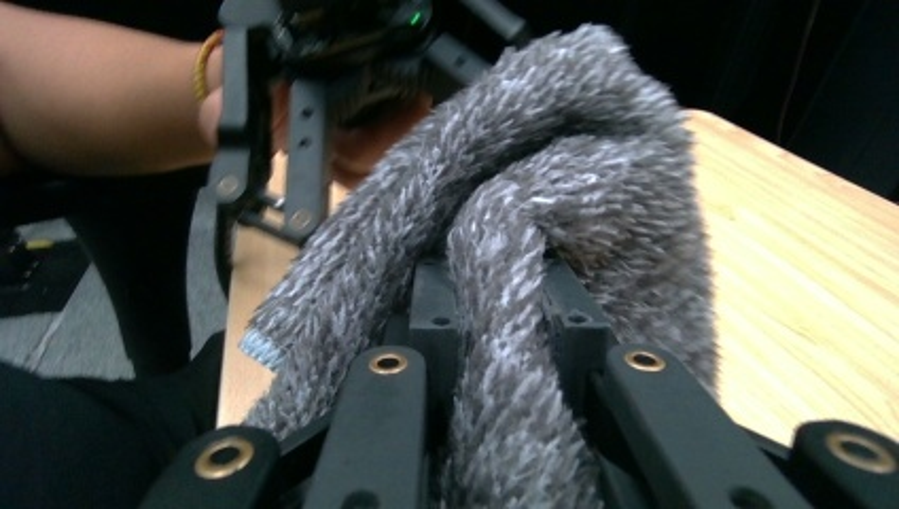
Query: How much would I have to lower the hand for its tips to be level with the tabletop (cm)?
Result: 13.4
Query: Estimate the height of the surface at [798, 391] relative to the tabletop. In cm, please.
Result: 0.0
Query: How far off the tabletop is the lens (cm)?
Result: 20.9
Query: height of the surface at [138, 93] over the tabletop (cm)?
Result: 11.7
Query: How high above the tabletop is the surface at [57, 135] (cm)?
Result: 8.7
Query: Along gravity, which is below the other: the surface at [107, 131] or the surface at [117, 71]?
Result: surface at [107, 131]
